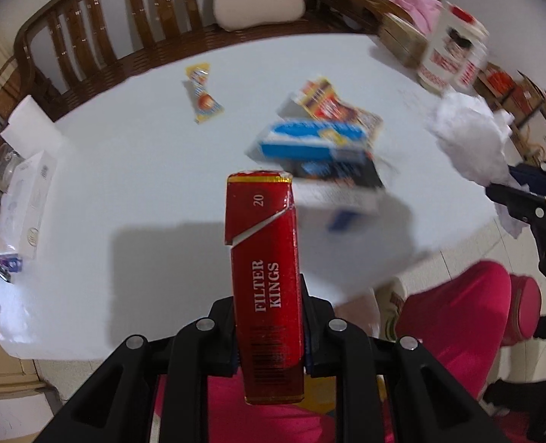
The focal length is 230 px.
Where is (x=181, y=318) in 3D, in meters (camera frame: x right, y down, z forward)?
(-0.091, 0.097, 0.205)

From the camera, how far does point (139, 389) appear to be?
4.6cm

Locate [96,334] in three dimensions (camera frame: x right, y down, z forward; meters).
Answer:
(-0.207, 0.133, 0.191)

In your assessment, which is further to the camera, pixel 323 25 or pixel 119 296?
pixel 323 25

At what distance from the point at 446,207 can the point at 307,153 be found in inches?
7.88

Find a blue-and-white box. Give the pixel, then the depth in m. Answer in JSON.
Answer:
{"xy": [312, 143], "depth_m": 0.214}

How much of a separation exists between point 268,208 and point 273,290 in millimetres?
27

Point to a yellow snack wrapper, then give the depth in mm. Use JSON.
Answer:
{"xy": [202, 94], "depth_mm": 271}

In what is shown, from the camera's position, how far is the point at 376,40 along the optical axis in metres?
0.383

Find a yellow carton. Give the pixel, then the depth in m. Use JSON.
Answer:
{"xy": [331, 100], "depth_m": 0.266}

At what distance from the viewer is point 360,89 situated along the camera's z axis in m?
0.310

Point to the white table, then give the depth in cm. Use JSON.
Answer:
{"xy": [141, 157], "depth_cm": 26.9}

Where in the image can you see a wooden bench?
(122, 24)

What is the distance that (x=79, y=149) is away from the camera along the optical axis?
28.1 cm

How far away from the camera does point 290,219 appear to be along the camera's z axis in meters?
0.078

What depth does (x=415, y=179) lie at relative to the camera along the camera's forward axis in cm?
25.5

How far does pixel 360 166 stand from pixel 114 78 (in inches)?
42.98

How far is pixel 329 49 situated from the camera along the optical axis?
0.356 metres

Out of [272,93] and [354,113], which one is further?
[272,93]

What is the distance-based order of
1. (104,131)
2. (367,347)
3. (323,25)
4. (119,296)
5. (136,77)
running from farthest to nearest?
1. (323,25)
2. (136,77)
3. (104,131)
4. (119,296)
5. (367,347)

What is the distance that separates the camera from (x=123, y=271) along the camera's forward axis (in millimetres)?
219

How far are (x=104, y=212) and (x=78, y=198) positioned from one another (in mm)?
71
